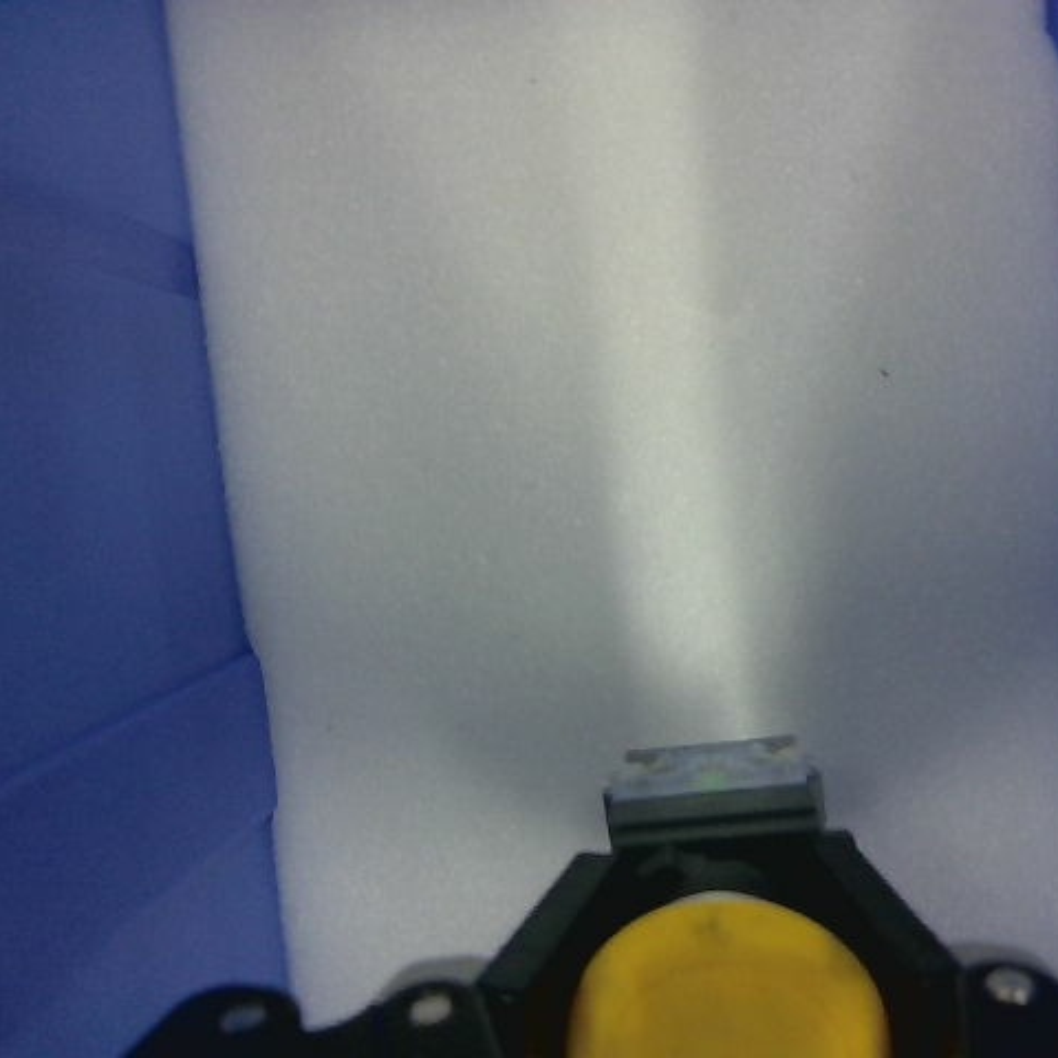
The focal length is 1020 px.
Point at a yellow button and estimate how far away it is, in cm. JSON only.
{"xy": [706, 979], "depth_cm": 12.0}
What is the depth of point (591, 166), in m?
0.198
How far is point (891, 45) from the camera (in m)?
0.195
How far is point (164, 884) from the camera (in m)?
0.167
